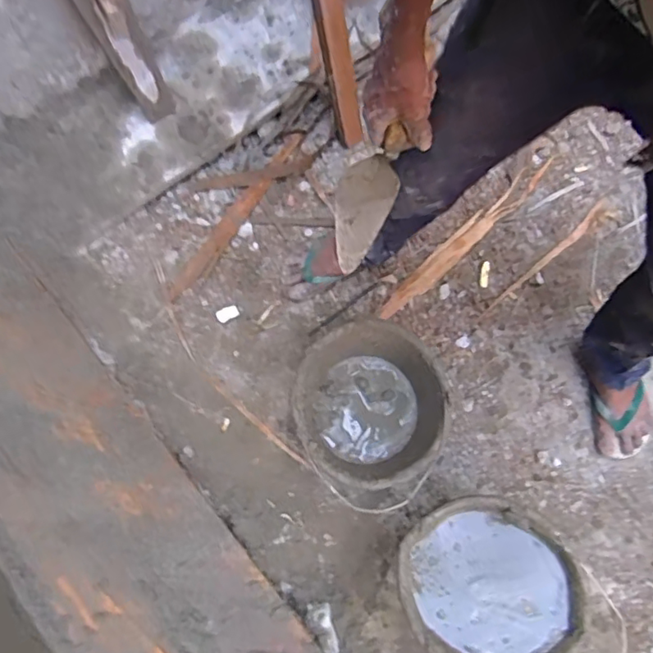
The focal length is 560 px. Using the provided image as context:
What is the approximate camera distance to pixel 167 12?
1.279 metres

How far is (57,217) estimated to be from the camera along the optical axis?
1.230m

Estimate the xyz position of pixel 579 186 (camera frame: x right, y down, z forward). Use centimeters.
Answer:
(59.7, -33.0, 131.3)

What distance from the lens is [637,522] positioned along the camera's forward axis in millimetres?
1135

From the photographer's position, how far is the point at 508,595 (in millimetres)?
946

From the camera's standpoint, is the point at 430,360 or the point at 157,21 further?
the point at 157,21

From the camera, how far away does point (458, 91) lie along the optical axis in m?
0.648

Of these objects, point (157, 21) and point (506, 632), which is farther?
point (157, 21)

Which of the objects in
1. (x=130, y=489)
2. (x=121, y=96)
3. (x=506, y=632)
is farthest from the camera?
(x=121, y=96)

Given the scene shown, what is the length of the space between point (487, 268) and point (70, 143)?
1005 millimetres

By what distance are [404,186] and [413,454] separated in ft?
2.002

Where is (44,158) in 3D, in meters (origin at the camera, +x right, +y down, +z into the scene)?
(-0.644, -0.384, 1.273)

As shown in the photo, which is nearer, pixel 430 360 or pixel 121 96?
pixel 430 360

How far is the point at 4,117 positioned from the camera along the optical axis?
123.1 centimetres

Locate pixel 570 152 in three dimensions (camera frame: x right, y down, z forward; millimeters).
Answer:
(578, -411, 1318)

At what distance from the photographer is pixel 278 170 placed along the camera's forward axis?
1324 mm

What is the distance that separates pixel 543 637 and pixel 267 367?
70.9 cm

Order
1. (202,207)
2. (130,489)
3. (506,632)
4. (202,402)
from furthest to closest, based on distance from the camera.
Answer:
(202,207) → (202,402) → (130,489) → (506,632)

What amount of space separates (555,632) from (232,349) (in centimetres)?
80.2

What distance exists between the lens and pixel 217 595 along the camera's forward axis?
1.005m

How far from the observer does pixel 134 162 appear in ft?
4.187

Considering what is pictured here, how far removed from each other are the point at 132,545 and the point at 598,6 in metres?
1.055

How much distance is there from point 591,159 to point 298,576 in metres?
1.148
